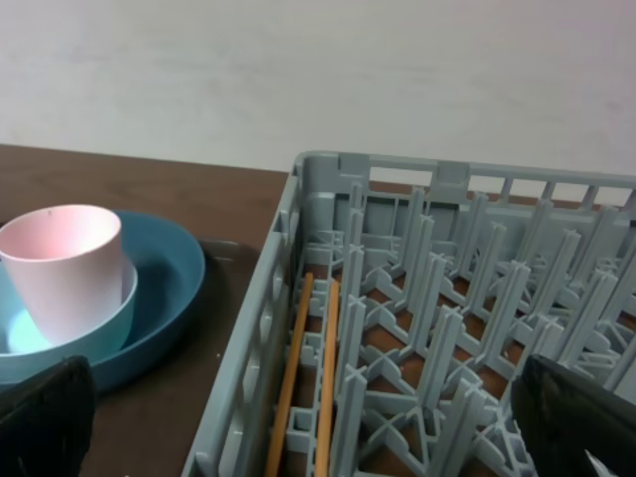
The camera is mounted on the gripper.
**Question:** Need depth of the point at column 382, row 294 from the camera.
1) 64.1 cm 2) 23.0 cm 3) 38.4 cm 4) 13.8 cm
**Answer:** 3

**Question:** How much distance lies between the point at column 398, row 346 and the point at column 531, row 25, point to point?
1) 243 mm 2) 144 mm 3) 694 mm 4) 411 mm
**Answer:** 4

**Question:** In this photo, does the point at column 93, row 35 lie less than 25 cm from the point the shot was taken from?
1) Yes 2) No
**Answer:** 2

